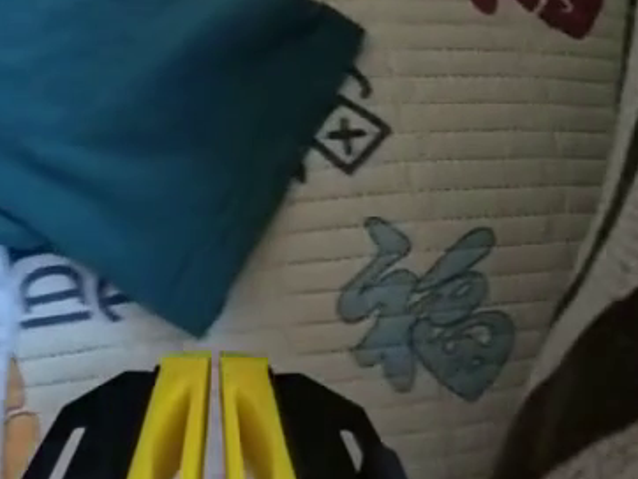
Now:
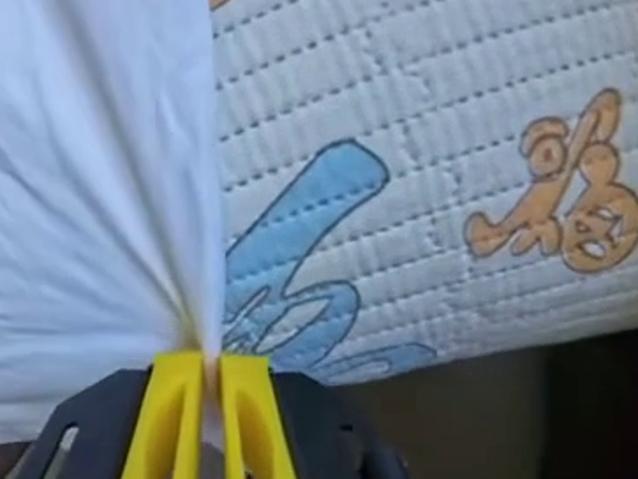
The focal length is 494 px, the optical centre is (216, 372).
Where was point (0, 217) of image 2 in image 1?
out of view
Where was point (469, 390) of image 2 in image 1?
out of view
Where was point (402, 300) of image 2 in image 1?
out of view
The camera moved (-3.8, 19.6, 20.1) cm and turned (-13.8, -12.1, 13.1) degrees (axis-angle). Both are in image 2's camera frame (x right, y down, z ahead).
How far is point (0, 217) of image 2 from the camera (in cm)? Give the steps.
Match in image 1: out of view, so can't triangulate
Depth ≈ 15.4 cm
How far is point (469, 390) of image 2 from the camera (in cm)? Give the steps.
Match in image 1: out of view, so can't triangulate
Depth ≈ 67.5 cm
